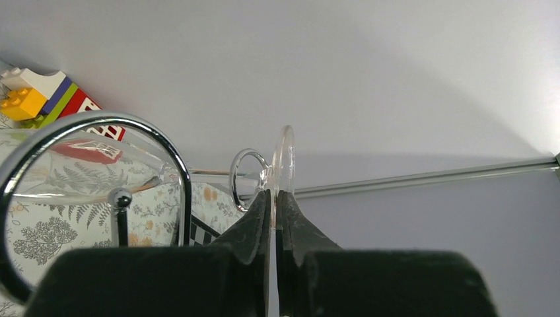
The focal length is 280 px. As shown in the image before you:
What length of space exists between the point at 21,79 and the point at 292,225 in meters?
0.410

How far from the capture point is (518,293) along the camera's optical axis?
2.386 ft

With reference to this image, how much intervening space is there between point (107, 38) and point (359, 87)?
346 mm

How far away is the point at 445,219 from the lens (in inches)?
32.83

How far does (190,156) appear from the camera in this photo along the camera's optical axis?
651 mm

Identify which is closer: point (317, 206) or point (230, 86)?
point (230, 86)

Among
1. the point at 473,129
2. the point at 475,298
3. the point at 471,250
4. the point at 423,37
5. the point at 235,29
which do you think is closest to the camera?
the point at 475,298

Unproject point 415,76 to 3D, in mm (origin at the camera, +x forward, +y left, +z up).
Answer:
(428, -204, 128)

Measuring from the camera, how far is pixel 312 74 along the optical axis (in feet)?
1.344

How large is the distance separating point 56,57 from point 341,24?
0.356m

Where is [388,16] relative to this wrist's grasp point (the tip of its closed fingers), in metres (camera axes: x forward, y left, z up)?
(0.170, -0.124, 0.184)

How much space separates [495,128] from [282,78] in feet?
1.646

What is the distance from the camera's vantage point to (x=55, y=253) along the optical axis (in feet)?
1.213

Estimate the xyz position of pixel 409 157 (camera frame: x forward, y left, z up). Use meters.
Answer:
(0.737, -0.332, 0.011)

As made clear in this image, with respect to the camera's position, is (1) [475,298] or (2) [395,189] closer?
(1) [475,298]

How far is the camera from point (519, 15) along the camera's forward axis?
0.329 metres

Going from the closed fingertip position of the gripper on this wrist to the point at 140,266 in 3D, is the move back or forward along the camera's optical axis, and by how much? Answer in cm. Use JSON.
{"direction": "back", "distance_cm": 11.7}

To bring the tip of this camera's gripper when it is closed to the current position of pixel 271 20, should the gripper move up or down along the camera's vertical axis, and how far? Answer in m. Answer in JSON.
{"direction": "up", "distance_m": 0.177}

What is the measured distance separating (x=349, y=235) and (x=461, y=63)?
0.623 meters

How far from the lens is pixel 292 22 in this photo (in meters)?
0.320

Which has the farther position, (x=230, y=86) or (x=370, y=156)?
(x=370, y=156)

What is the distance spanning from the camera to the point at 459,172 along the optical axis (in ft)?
2.779

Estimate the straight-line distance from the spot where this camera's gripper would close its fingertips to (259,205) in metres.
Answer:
0.034

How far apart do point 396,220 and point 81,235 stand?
0.798 metres

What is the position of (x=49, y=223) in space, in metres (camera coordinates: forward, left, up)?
(0.367, 0.304, -0.081)

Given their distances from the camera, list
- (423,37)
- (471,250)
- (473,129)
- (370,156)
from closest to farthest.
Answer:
(423,37) < (473,129) < (370,156) < (471,250)

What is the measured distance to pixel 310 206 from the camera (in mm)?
962
